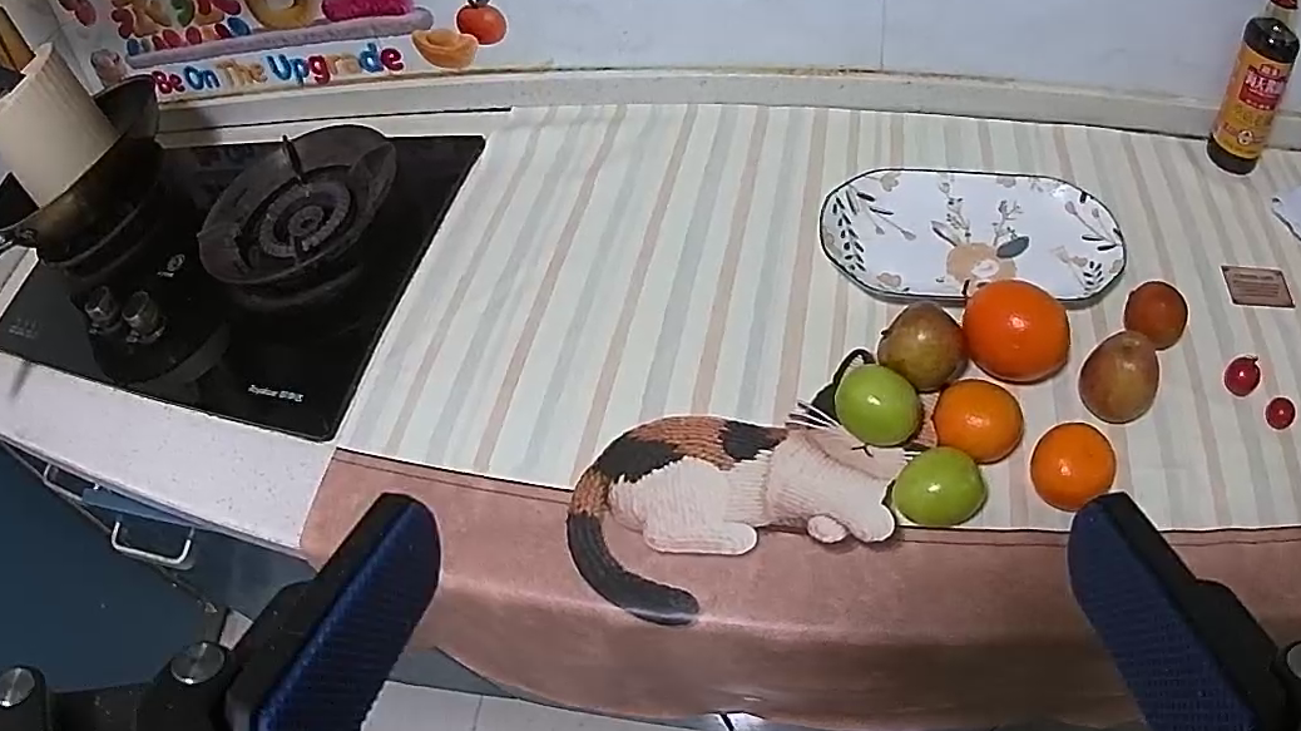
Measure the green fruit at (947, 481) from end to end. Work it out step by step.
Physical size: about 5.6 cm
Endpoints: (913, 522), (968, 458)
Apparent size = sqrt((968 - 913)^2 + (522 - 458)^2) = 84 px
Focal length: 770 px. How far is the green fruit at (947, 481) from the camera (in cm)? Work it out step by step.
Distance = focal length * physical size / apparent size = 770 * 5.6 / 84 = 51.3 cm
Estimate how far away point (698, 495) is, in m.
0.534
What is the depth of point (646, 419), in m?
0.579
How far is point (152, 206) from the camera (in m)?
0.765
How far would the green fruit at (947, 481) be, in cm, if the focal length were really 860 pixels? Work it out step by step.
Distance = focal length * physical size / apparent size = 860 * 5.6 / 84 = 57.3 cm
